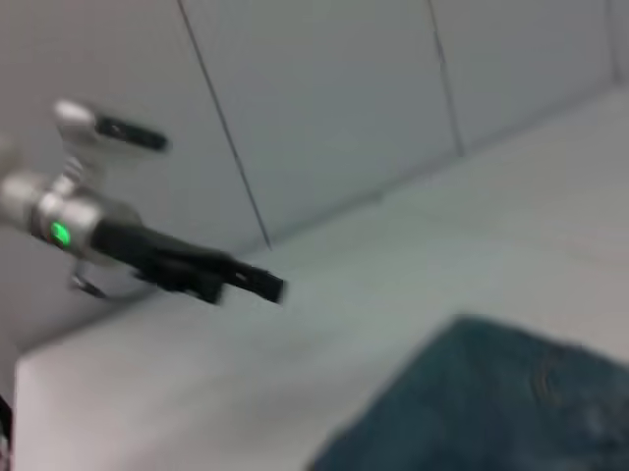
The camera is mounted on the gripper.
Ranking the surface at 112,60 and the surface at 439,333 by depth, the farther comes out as the surface at 112,60.
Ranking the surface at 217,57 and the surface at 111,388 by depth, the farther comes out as the surface at 217,57.
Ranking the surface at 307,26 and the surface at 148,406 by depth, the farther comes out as the surface at 307,26.
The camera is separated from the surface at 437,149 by 1058 mm.
